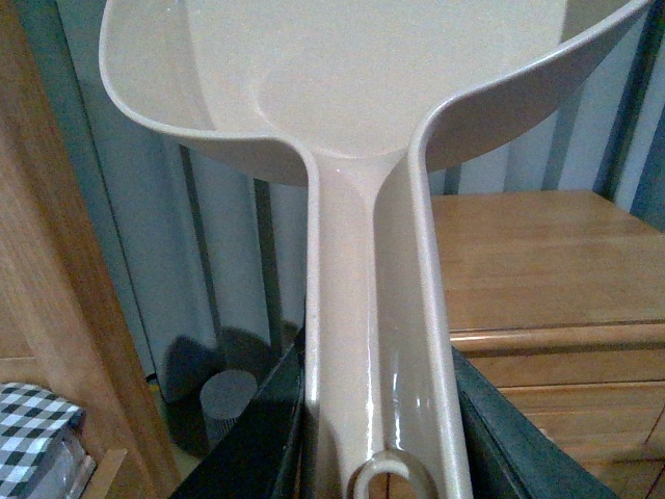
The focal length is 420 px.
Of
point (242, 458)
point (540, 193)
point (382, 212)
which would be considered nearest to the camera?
point (242, 458)

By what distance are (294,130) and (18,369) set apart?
40.4 centimetres

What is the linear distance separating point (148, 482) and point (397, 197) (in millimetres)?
519

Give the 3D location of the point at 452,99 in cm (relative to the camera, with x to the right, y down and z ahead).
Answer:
(2.5, -3.3, 8.7)

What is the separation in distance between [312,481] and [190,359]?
99.1 centimetres

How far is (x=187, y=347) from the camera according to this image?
3.159 ft

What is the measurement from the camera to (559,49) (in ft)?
0.278

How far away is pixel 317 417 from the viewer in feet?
0.240

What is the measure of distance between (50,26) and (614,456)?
1.036m

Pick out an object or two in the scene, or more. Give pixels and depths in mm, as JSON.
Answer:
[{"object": "beige dustpan", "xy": [353, 104], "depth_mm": 185}, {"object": "checked cloth", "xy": [31, 426], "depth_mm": 371}]

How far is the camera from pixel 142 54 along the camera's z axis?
181 mm

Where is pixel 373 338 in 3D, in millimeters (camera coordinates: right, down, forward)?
(9, 19, 93)

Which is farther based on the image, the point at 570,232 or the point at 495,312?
the point at 570,232

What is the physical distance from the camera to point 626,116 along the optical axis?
28.88 inches

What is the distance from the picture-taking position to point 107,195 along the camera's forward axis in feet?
2.531

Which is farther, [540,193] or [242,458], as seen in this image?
[540,193]

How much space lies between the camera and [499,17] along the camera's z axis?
0.565ft

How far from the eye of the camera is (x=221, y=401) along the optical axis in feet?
2.780
